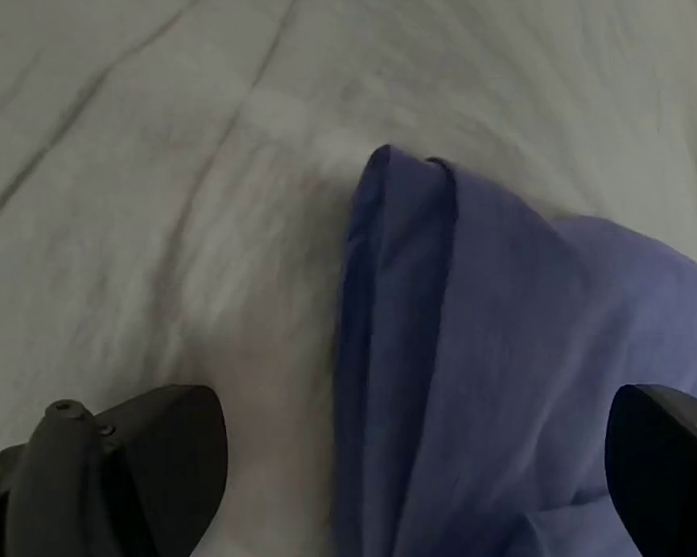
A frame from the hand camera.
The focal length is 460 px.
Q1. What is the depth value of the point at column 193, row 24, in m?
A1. 0.121 m or so.

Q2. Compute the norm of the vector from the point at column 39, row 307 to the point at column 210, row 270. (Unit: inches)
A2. 1.7 in

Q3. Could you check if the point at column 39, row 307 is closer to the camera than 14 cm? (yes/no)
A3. Yes.

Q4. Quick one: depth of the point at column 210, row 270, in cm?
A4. It's 11.6 cm away.

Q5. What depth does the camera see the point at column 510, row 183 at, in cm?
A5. I'd estimate 17.6 cm.

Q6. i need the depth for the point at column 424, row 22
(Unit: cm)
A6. I'd say 16.8 cm.

